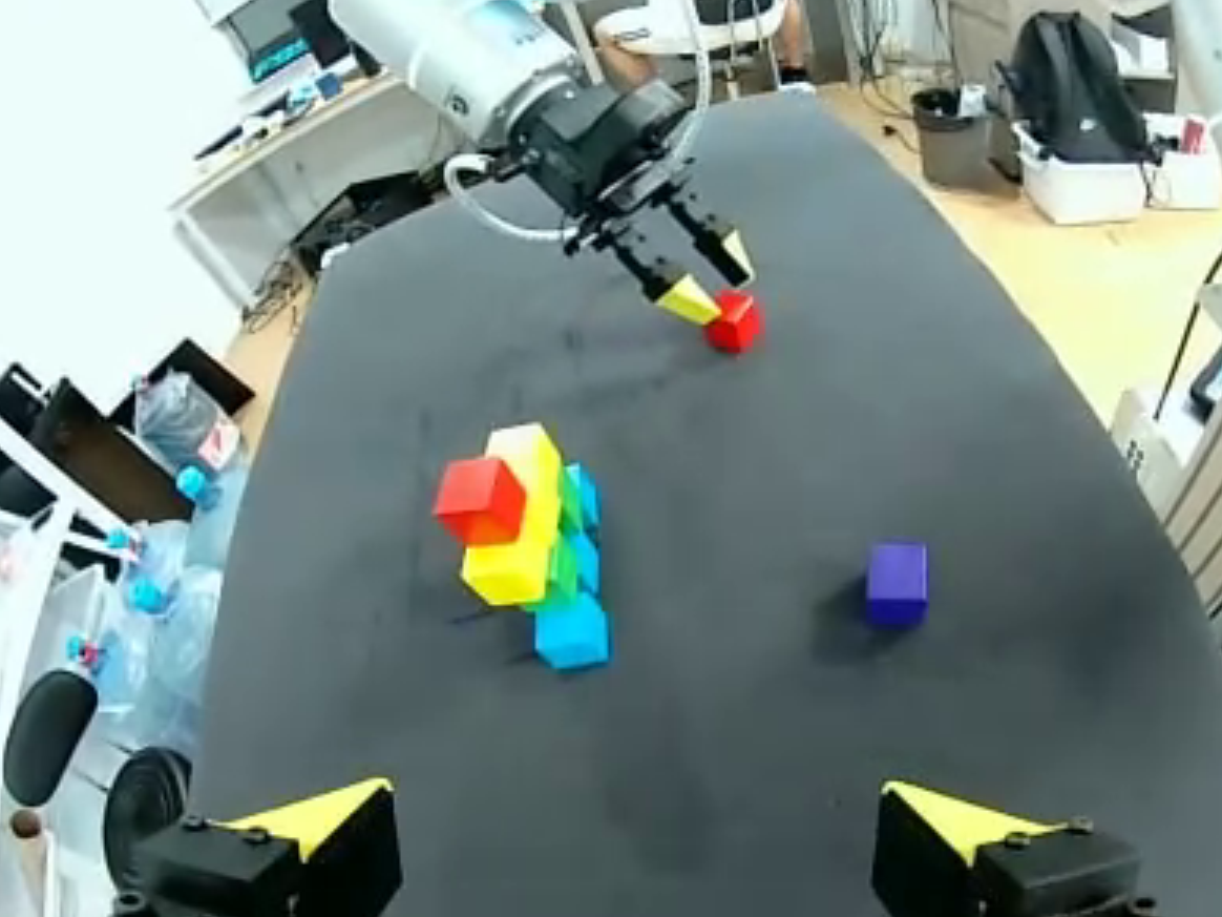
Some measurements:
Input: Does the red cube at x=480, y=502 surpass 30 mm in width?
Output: Yes
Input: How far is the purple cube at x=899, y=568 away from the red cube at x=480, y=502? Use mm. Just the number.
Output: 202
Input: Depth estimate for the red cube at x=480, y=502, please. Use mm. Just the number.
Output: 291
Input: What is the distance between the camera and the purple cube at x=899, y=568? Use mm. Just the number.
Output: 308
